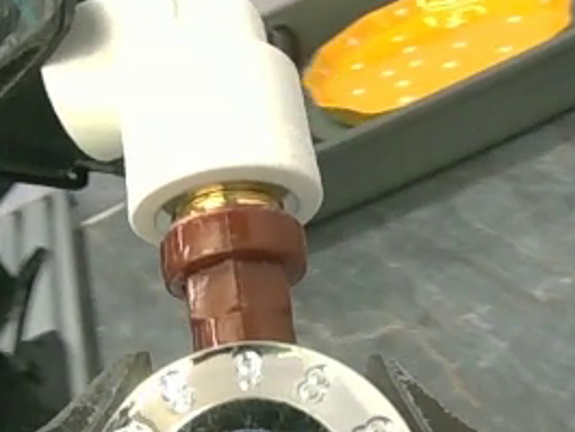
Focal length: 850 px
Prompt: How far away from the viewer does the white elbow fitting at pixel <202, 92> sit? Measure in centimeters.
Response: 15.7 cm

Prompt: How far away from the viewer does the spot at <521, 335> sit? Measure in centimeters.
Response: 41.9 cm

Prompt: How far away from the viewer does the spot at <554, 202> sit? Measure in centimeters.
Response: 49.1 cm

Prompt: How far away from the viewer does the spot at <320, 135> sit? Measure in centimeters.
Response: 60.2 cm

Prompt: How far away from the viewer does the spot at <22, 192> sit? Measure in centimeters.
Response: 73.9 cm

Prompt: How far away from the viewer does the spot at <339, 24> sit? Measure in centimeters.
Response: 71.6 cm

